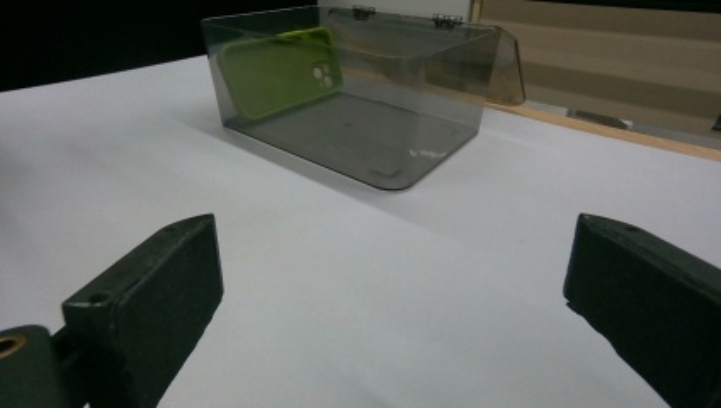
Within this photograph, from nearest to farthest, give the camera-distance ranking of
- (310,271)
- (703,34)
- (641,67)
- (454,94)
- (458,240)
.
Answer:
(310,271) → (458,240) → (454,94) → (703,34) → (641,67)

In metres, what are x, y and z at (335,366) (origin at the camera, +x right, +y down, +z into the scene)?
(-0.011, 0.072, 0.163)

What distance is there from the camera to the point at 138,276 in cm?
6.2

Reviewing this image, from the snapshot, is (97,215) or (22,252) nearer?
(22,252)

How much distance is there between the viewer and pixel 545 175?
0.306 metres

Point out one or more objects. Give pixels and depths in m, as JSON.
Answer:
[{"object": "case", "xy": [278, 72], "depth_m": 0.290}, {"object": "box", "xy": [357, 94], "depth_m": 0.251}]

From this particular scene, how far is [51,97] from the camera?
0.445 meters

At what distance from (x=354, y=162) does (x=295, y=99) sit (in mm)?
70

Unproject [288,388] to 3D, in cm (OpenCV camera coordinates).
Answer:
(-3.0, 7.8, 15.5)

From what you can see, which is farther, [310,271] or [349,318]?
[310,271]

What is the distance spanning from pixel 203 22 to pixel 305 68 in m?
0.128

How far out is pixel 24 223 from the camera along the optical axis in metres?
0.243

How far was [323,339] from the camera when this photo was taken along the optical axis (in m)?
0.174

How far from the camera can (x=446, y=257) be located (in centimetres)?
22.2

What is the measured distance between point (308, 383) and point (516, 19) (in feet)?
4.781

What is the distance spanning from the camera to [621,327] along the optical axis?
79 millimetres

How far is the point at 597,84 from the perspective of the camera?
1234 millimetres

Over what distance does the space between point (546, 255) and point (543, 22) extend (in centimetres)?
130.8
